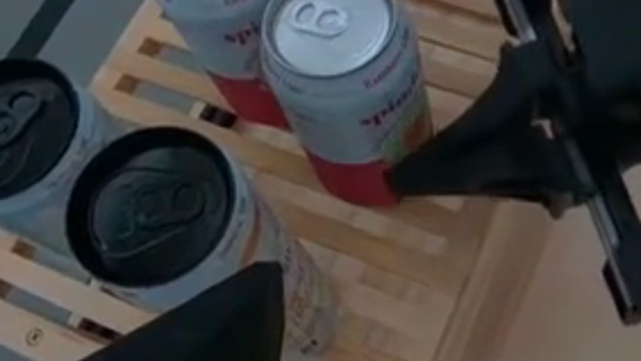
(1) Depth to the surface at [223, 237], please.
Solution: around 0.233 m
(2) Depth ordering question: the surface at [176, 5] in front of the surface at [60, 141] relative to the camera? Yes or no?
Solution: no
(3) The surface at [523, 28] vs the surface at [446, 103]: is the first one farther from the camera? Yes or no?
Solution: no
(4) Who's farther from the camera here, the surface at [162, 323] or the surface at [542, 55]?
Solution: the surface at [542, 55]
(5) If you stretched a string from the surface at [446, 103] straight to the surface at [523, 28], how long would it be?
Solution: around 0.090 m
